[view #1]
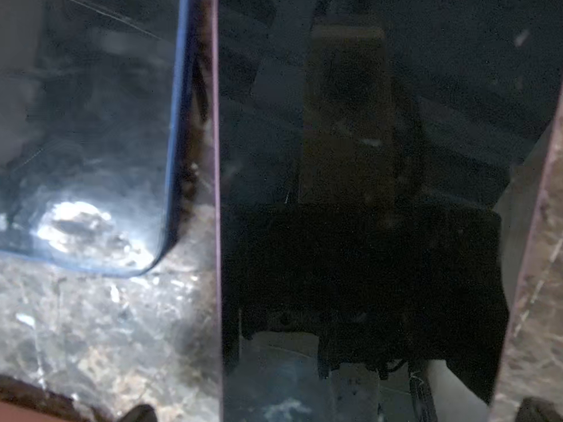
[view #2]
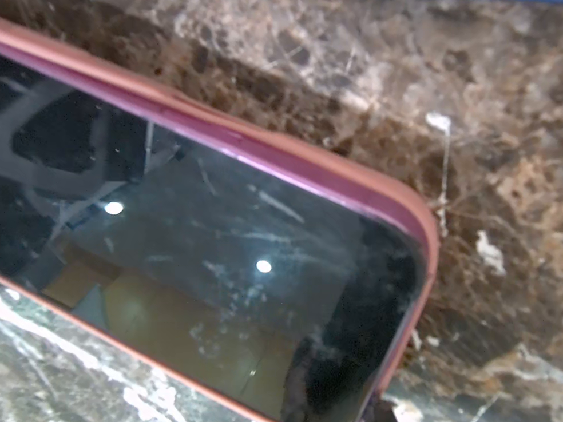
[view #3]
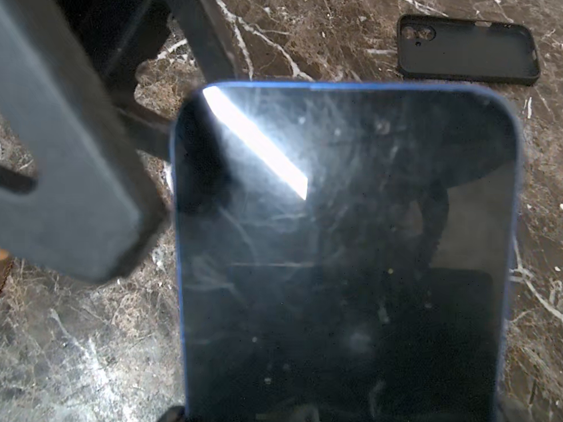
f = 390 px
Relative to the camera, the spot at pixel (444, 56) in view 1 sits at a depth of 7.2 centimetres.
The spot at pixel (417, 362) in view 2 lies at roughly 9.3 centimetres from the camera.
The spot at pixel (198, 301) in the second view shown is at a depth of 9.9 centimetres.
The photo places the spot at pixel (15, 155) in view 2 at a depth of 10.6 centimetres.
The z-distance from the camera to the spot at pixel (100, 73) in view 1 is 8.4 centimetres.
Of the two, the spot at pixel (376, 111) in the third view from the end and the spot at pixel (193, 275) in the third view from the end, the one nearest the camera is the spot at pixel (376, 111) in the third view from the end.
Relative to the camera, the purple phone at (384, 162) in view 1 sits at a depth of 8.0 centimetres.
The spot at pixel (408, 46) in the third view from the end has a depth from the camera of 7.3 centimetres.
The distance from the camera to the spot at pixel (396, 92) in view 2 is 7.4 centimetres.
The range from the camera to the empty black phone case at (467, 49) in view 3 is 37.9 centimetres.
